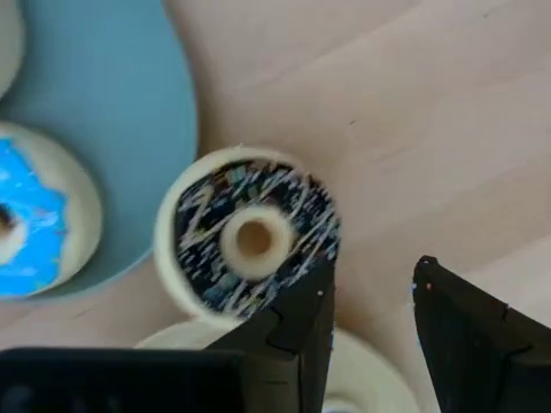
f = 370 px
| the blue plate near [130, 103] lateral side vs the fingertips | left |
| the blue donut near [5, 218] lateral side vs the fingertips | left |
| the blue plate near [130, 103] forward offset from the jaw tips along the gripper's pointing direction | 85 millimeters |
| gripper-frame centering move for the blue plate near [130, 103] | left by 104 millimeters and up by 43 millimeters |
